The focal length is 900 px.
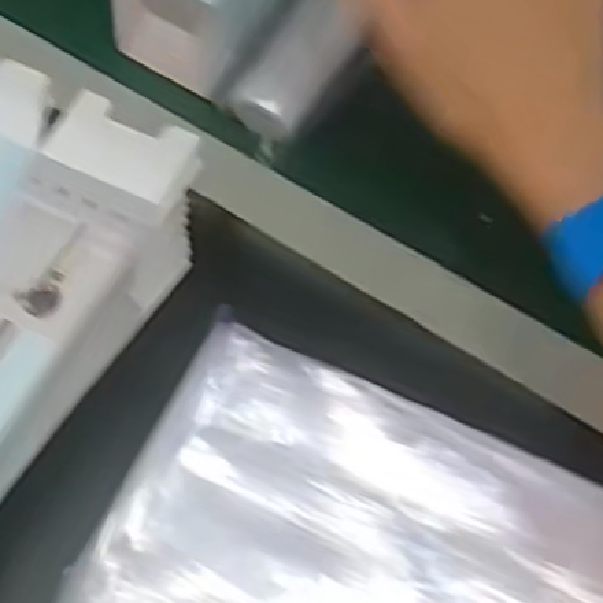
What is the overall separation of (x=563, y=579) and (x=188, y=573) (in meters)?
0.13

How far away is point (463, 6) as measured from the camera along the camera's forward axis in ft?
1.18

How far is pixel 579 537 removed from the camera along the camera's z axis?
0.33 metres

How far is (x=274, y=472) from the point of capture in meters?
0.33

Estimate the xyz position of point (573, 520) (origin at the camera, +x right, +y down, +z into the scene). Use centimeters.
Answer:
(9.7, 7.9, 33.2)

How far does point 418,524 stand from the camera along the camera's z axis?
320mm

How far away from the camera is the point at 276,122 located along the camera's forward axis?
0.41 m

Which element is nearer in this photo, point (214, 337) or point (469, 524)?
point (469, 524)

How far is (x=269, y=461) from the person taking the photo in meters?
0.33

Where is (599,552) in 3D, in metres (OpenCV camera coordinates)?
(0.104, 0.089, 0.326)

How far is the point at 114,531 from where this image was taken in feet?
1.01

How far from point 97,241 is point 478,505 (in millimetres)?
170

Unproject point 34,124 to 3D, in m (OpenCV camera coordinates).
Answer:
(-0.108, -0.072, 0.356)

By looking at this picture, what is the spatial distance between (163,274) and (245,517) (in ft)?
0.37

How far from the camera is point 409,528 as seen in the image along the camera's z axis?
318 millimetres

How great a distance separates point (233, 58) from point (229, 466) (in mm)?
200

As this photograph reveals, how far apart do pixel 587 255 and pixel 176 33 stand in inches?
8.89

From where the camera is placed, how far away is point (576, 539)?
12.94 inches

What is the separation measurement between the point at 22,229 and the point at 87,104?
0.06 m
